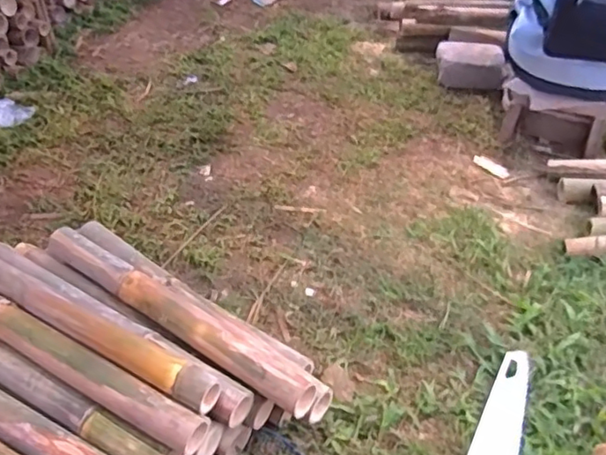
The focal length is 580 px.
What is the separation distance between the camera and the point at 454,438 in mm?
973

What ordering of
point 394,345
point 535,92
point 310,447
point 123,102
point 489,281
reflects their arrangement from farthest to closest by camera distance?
point 123,102
point 535,92
point 489,281
point 394,345
point 310,447

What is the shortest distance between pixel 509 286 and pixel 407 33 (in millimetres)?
1328

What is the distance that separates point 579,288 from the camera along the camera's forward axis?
118.3cm

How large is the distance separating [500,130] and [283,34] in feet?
3.61

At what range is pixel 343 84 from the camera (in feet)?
6.78

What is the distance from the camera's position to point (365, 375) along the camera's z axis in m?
1.06

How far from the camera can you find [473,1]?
7.026ft

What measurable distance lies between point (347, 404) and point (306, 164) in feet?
2.57

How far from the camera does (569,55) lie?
1.40m

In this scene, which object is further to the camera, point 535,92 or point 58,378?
point 535,92

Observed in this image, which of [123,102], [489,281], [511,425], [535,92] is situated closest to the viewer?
[511,425]

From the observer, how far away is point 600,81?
1.47m

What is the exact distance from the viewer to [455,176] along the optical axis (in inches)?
62.39

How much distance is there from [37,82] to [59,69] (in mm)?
125

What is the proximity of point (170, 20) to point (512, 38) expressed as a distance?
1529 mm

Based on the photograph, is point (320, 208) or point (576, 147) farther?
point (576, 147)

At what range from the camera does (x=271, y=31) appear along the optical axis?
245.1 cm

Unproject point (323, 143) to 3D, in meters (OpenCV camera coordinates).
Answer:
(0.060, -0.251, 1.732)

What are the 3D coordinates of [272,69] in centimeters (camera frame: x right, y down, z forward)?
(-11.7, -59.9, 218.3)

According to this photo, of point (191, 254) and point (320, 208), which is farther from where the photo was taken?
point (320, 208)

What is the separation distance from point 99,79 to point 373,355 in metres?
1.53

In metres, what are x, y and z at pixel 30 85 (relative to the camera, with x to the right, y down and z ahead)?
(-0.978, -0.507, 2.030)
